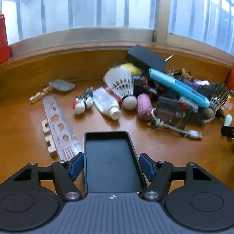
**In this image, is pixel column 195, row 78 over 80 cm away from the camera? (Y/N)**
N

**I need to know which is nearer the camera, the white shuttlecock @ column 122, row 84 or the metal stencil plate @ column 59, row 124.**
the metal stencil plate

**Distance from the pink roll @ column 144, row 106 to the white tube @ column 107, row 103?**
6.9 cm

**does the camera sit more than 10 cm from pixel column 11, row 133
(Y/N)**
Y

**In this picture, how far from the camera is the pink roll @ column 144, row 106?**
23.4 cm

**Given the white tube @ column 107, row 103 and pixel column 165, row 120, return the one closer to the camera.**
pixel column 165, row 120

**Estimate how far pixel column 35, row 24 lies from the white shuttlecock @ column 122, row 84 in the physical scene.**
51.0 cm

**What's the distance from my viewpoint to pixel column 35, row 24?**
39.9 cm

